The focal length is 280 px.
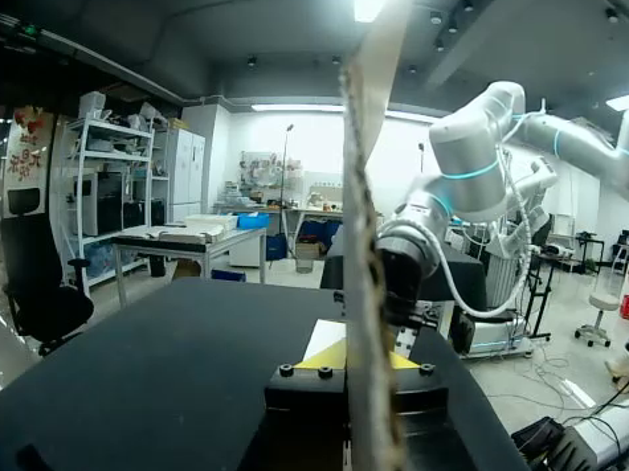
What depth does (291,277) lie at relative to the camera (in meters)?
3.375

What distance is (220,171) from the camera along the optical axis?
4686mm

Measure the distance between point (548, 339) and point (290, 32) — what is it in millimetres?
4707

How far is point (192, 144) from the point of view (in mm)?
3820

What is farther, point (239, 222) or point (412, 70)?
point (412, 70)

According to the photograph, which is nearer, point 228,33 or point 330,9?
point 330,9

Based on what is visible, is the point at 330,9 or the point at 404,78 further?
the point at 404,78

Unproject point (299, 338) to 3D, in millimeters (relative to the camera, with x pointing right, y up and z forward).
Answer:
(-30, -187, 488)

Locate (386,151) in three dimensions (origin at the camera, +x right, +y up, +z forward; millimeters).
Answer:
(1196, 1457, 4530)

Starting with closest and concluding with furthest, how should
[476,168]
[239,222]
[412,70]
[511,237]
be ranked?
[476,168], [511,237], [239,222], [412,70]

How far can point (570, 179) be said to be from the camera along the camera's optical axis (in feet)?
11.770

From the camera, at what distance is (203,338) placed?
458mm

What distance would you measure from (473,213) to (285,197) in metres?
4.564

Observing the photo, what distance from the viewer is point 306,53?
382.6cm

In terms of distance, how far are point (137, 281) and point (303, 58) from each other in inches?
161.11

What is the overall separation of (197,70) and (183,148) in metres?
1.466

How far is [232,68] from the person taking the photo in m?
4.256

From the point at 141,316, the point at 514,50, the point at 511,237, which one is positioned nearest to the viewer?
the point at 141,316

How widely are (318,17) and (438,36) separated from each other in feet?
5.293

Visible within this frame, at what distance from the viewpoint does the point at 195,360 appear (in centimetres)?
38.5

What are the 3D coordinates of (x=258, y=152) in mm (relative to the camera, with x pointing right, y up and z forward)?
(-1032, 1486, 4836)

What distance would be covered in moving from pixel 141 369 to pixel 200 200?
4.390 m

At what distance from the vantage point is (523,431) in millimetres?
729
